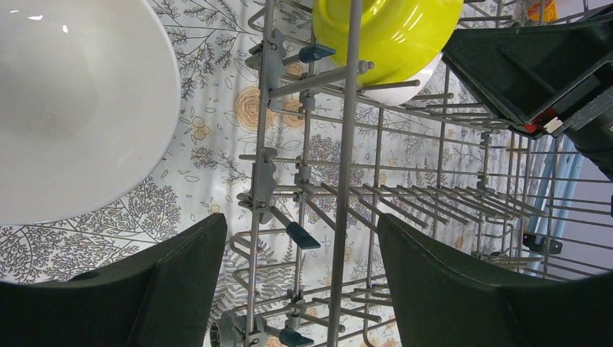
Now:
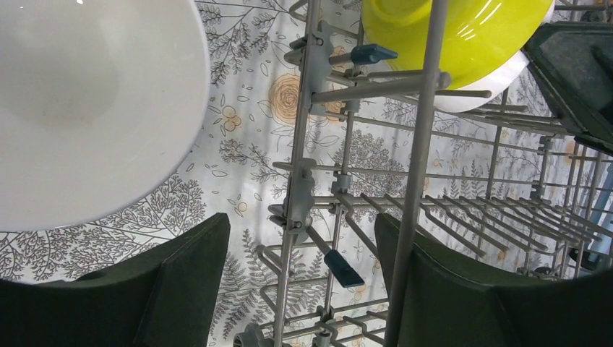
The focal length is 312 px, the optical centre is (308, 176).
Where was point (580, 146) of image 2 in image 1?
[516, 139]
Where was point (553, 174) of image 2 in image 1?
[498, 168]
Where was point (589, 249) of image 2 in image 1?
[535, 233]
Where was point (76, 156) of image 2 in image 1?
[62, 163]
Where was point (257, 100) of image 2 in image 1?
[224, 110]
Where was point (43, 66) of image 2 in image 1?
[26, 86]
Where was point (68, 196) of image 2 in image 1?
[60, 195]
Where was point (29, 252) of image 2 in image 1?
[12, 260]
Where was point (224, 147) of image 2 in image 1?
[195, 155]
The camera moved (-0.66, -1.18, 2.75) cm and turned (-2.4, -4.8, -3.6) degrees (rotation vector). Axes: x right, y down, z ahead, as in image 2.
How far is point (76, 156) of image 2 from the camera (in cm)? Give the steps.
Same point in image 1: (62, 163)
Lens distortion: small
With the camera's turn undone = (62, 163) rotated by (2.4, 4.8, 3.6) degrees = (103, 137)
Shift in x = 103 − 76 = 27 px
Pixels from centre = 103 − 308 = -205 px
Depth = (focal length × move right − pixels from centre × move ahead) / shift = (312 × (-0.66) − (-205) × 2.75) / 27 = (-205.92 − (-563.75)) / 27 = 357.83 / 27 = 13.3 cm
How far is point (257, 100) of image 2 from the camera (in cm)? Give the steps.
Same point in image 1: (224, 110)
Lens distortion: small
With the camera's turn undone = (224, 110) rotated by (2.4, 4.8, 3.6) degrees = (255, 93)
Shift in y = 93 − 100 = -7 px, too small to triangulate
Estimated depth ≈ 23.3 cm
